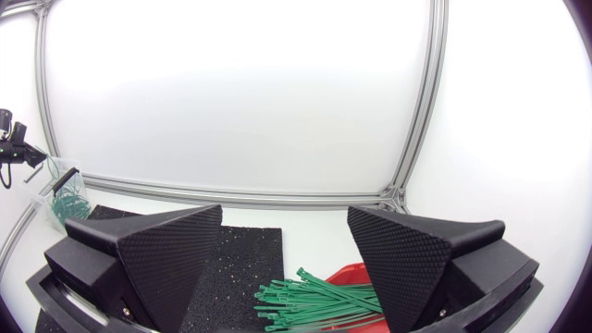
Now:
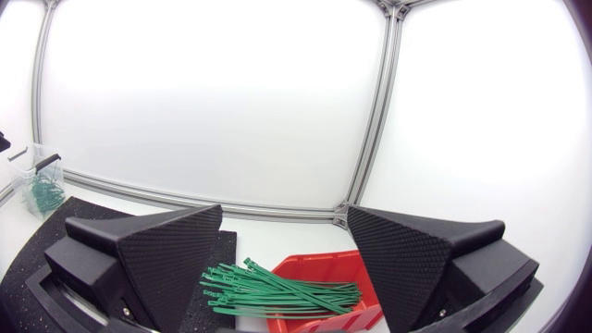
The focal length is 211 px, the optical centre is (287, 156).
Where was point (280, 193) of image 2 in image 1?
[324, 180]
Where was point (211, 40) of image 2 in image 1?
[232, 15]
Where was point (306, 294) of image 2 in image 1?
[360, 300]
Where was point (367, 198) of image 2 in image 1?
[414, 181]
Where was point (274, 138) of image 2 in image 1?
[317, 122]
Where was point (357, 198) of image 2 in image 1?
[404, 181]
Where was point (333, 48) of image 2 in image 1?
[377, 18]
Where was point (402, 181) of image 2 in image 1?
[455, 171]
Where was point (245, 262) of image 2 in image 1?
[298, 273]
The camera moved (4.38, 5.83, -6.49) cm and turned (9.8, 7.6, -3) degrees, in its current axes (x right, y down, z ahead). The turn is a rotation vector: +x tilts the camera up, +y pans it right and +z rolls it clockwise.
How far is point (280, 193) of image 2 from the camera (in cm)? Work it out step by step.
Same point in image 1: (324, 180)
Lens distortion: small
Corrected for the turn = (324, 180) rotated by (-9.8, -7.6, 3) degrees = (294, 218)
Disparity in y = 218 - 193 = 25 px
Pixels from centre = 218 - 156 = 62 px
Depth = (focal length × move down - pixels from centre × move ahead) / disparity = (211 × 5.83 - 62 × (-6.49)) / 25 = (1230.13 - (-402.38)) / 25 = 1632.51 / 25 = 65.3 cm
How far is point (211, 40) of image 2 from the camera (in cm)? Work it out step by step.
Same point in image 1: (232, 15)
Lens distortion: too large to triangulate
Estimated depth ≈ 47.4 cm
